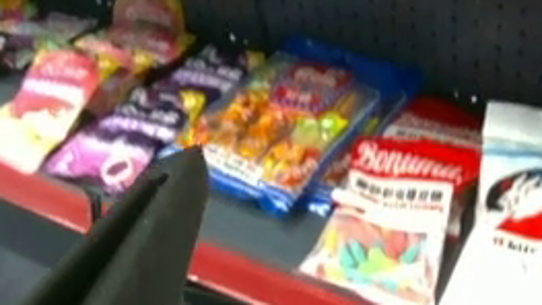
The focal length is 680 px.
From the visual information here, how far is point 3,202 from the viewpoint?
1.387m

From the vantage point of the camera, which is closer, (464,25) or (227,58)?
(464,25)

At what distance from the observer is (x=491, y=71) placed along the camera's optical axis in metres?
0.710

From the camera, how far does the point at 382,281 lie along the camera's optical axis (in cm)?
56.5

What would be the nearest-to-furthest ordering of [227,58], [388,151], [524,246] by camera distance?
1. [524,246]
2. [388,151]
3. [227,58]

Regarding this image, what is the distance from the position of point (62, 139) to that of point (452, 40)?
43.9 cm

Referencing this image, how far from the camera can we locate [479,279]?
537 millimetres

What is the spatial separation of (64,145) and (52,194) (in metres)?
0.058

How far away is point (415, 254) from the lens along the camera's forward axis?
0.567 meters

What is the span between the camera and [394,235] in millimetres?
584

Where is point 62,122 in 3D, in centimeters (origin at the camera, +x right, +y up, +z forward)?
(-22.0, 3.1, 81.1)

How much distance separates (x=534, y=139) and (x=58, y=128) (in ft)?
1.686

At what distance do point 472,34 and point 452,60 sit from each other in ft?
0.154

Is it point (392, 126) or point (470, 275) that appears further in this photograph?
point (392, 126)

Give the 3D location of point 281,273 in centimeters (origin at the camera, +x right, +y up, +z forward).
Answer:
(1.2, -10.9, 61.5)

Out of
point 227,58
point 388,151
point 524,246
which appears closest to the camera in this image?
point 524,246

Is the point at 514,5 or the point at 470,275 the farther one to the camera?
the point at 514,5

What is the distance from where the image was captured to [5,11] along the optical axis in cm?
106.3

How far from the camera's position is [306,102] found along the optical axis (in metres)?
0.736

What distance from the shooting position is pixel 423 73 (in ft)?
2.517

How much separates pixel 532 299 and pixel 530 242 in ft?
0.166

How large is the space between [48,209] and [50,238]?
54.8 cm

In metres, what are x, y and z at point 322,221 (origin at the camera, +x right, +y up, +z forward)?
(0.052, -0.067, 0.648)
